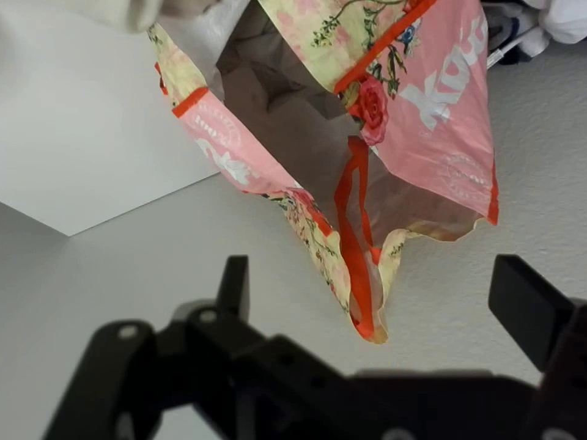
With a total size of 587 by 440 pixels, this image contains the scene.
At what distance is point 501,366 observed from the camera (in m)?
0.528

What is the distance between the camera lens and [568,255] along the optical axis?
1.835 feet

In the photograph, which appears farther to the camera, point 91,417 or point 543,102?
point 543,102

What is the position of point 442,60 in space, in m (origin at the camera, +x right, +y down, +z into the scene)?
(0.149, -0.160, 0.454)

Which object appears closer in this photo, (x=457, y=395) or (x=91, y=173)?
(x=457, y=395)

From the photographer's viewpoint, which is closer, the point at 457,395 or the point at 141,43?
the point at 457,395

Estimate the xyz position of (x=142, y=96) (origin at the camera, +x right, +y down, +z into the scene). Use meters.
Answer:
(-0.257, -0.211, 0.758)

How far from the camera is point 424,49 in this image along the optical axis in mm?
437

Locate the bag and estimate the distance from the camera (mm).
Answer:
(433,91), 464 mm

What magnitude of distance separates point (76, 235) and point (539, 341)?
1.072 m

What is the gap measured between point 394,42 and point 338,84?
67 millimetres

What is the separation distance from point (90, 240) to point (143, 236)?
156mm

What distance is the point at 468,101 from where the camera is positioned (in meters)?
0.482

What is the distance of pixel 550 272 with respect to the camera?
21.97 inches

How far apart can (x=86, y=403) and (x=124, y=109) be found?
0.773 m

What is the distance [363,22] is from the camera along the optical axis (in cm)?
38.3

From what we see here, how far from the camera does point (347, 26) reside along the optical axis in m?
0.379

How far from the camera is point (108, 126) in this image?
80.2 centimetres
